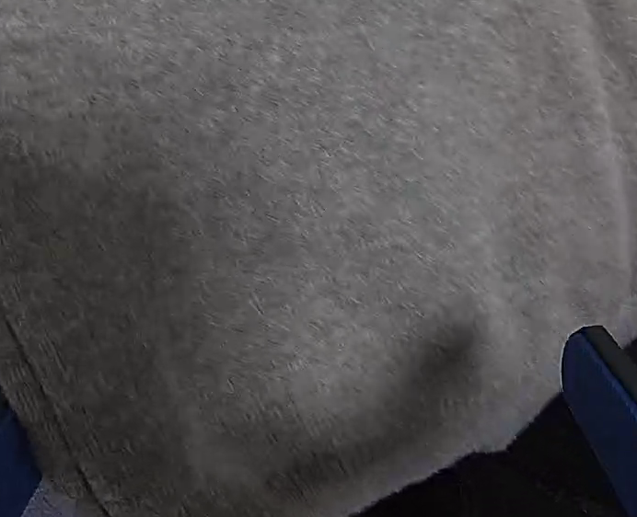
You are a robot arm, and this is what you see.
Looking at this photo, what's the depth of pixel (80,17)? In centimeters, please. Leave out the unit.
8.8

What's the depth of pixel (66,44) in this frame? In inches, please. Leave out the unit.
3.5

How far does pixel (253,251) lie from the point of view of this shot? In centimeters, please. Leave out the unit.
11.1

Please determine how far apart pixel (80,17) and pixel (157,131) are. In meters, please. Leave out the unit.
0.026

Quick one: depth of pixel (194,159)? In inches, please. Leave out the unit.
4.0

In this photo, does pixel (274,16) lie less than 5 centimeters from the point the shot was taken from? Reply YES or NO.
NO.

